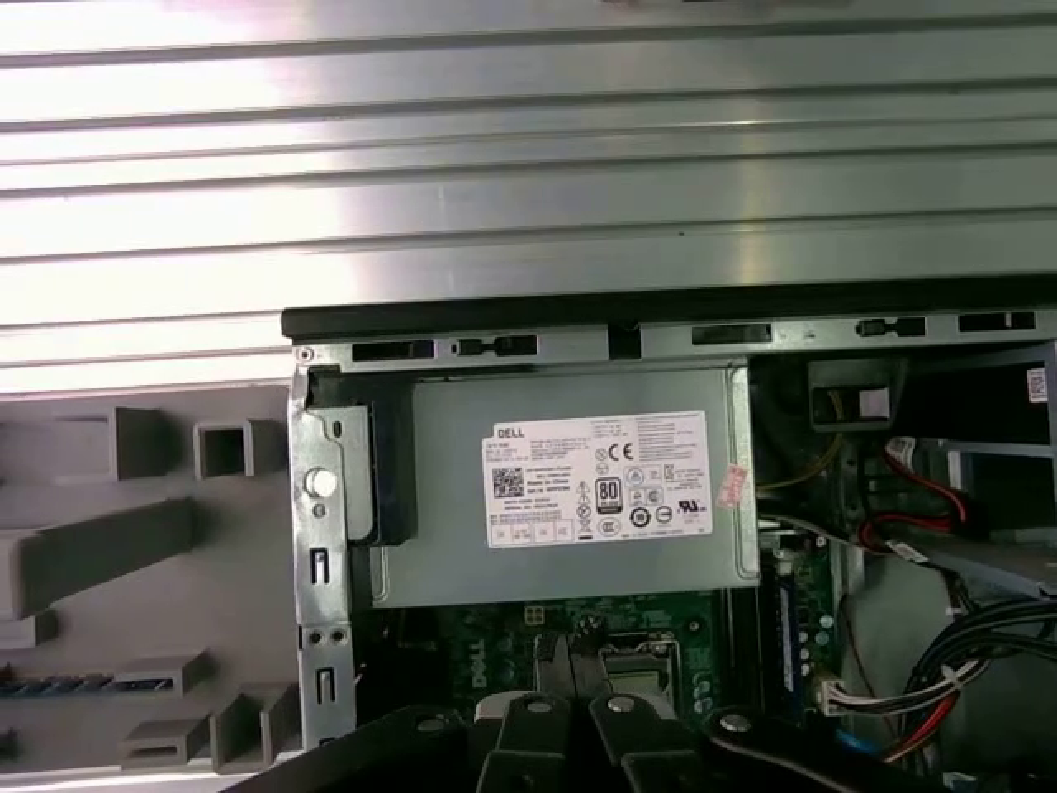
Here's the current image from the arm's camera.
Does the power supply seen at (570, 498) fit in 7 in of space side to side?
Yes.
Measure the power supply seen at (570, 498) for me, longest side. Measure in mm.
107 mm.
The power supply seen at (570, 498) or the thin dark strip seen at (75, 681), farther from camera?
The thin dark strip.
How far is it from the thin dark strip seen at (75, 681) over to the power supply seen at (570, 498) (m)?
0.317 m.
